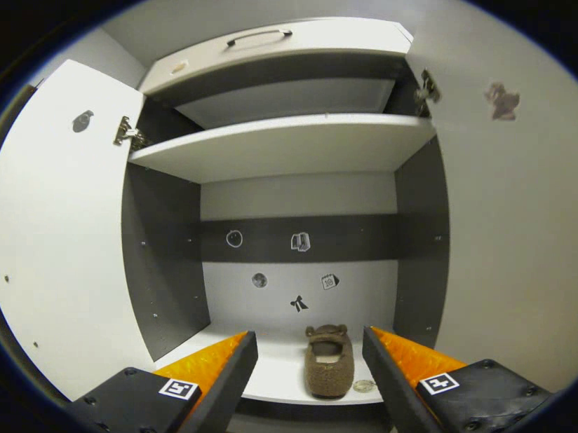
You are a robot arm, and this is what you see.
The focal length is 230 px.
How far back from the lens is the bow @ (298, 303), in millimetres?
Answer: roughly 521 millimeters
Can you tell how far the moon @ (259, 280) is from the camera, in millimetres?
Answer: roughly 548 millimeters
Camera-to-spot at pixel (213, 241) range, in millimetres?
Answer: roughly 580 millimeters
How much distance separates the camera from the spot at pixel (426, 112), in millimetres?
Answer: roughly 235 millimeters
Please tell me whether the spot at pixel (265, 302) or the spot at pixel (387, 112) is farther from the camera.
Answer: the spot at pixel (265, 302)
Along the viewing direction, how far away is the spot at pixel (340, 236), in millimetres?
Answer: roughly 518 millimeters
